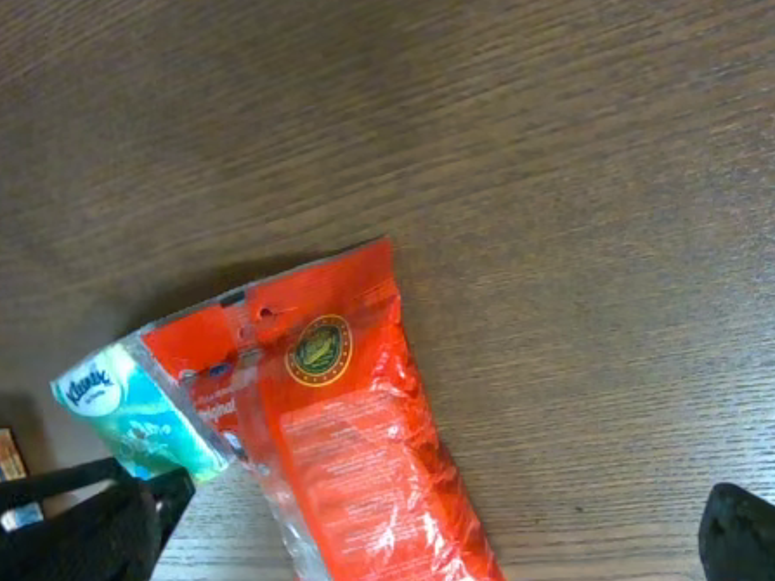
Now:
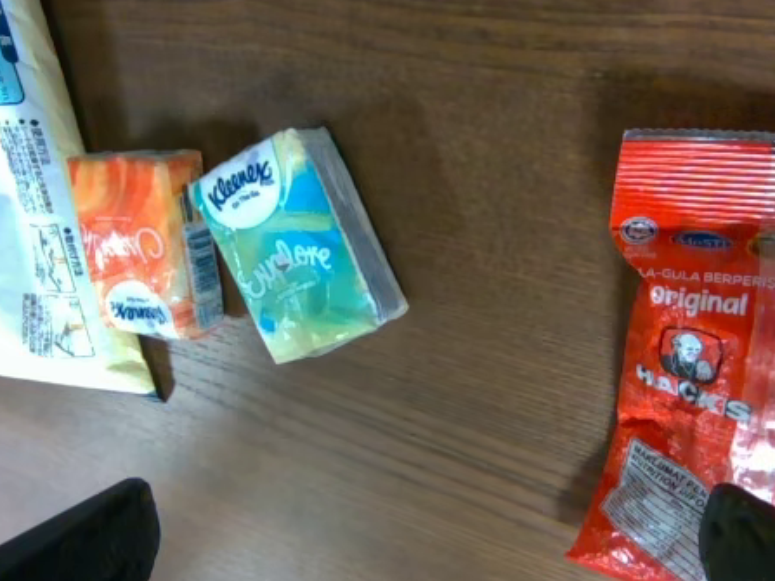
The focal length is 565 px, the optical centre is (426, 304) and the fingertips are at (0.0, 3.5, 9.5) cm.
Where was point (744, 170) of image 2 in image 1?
[214, 324]
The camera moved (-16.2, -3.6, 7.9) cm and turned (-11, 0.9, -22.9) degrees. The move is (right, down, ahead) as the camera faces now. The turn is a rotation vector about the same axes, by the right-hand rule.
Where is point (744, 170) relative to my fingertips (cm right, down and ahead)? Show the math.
Match in image 1: (214, 324)
Lens distortion: small
With the camera's turn undone = (214, 324) rotated by (11, -0.9, 22.9) degrees = (229, 128)
Parallax in x = 229 - 744 = -515 px
Pixels from centre = 229 - 426 = -197 px
Depth = (focal length · move right - pixels from centre · move ahead) / parallax = (565 · (-16.2) - (-197) · 7.9) / (-515) = (-9153 - (-1556.3)) / (-515) = -7596.7 / (-515) = 14.8 cm
Right of the camera = (x - centre x) · depth / focal length = (744 - 426) · 14.8 / 565 = 8.3 cm
Down from the camera = (y - centre y) · depth / focal length = (170 - 304) · 14.8 / 565 = -3.5 cm
From the fingertips = (right, down, depth) - fingertips = (8.3, -3.5, 14.8) - (0.0, 3.5, 9.5) = (8.3, -7.0, 5.3) cm
Between the fingers? no
